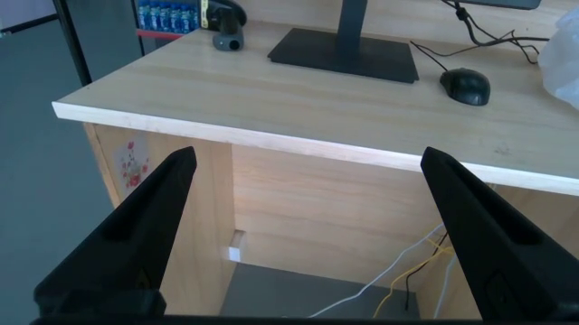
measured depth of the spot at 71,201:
53.5 inches
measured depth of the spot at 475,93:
14.2 inches
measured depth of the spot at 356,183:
32.6 inches
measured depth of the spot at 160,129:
11.7 inches
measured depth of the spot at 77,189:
55.4 inches
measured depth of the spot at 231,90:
13.4 inches
